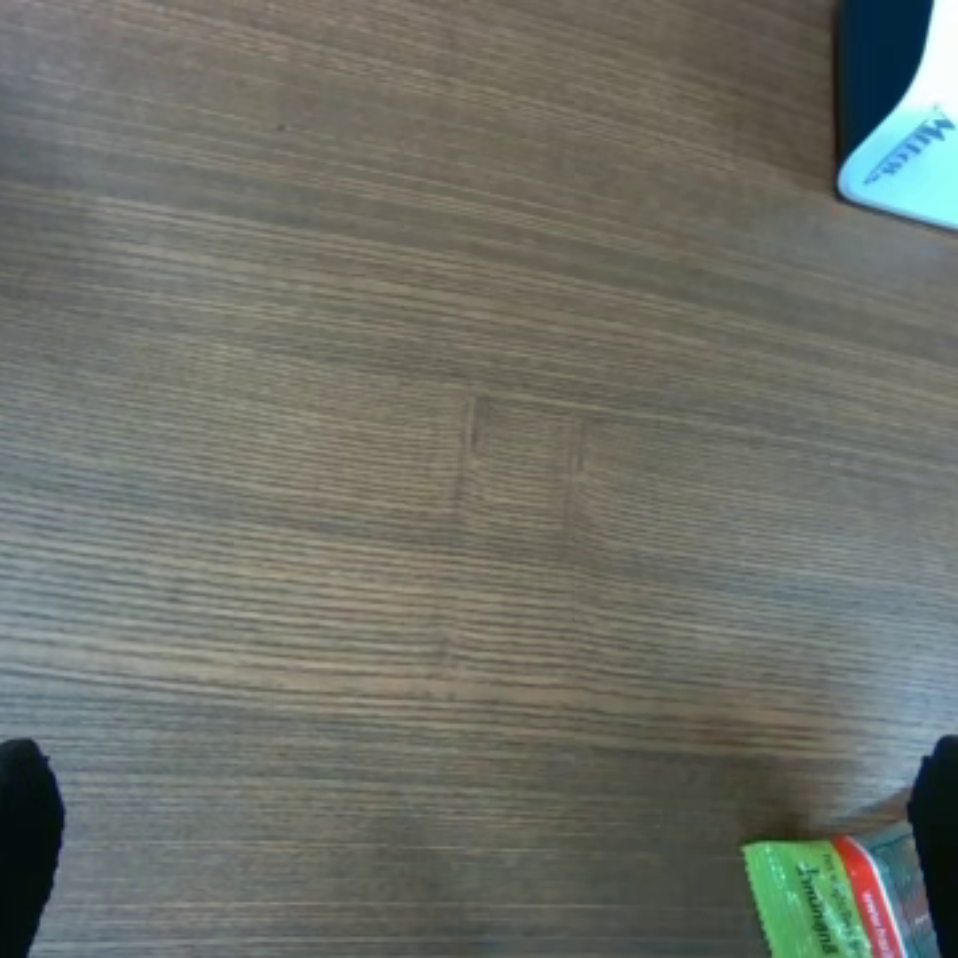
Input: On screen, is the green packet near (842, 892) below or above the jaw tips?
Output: below
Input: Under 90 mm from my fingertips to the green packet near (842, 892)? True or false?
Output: false
